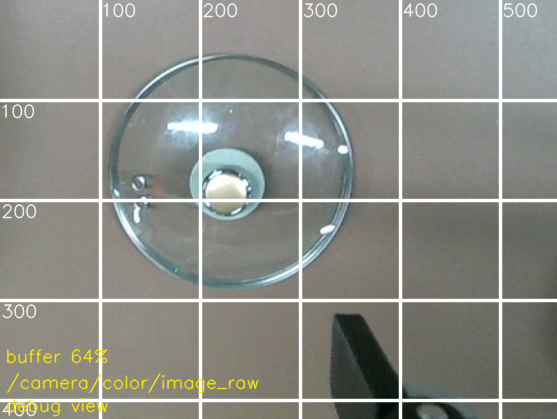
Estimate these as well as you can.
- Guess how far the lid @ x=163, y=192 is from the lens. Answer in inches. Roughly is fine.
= 24
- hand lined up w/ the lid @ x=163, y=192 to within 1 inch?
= No.
